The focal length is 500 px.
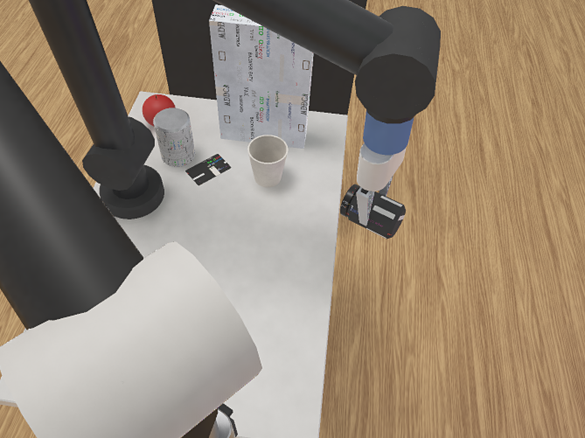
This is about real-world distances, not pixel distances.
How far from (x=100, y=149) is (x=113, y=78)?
134 millimetres

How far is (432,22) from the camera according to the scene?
24.44 inches

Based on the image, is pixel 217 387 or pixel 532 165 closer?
pixel 217 387

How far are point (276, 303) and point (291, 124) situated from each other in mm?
399

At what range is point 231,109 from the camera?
1.07 m

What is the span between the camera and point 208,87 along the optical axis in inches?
57.62

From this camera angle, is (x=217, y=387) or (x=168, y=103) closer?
(x=217, y=387)

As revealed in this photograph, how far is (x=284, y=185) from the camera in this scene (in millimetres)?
1071

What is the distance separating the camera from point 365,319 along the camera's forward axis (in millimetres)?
1816

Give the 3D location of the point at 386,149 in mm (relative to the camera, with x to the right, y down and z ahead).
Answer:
(134, -98, 713)

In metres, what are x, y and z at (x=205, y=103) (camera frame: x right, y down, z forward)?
(-0.213, -0.281, 1.216)

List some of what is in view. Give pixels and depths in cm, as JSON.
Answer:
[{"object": "card", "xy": [208, 169], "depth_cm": 108.9}, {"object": "jar", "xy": [379, 215], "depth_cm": 85.2}, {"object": "box", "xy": [259, 80], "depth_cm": 100.1}, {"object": "can", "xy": [174, 136], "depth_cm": 101.4}]

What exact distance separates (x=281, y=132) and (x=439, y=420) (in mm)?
1095

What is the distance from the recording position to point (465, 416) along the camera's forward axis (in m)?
1.63

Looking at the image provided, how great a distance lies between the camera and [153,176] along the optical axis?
3.366ft

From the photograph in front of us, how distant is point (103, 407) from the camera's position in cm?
22.3

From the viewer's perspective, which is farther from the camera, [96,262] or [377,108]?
[377,108]

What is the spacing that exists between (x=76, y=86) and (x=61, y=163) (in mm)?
552
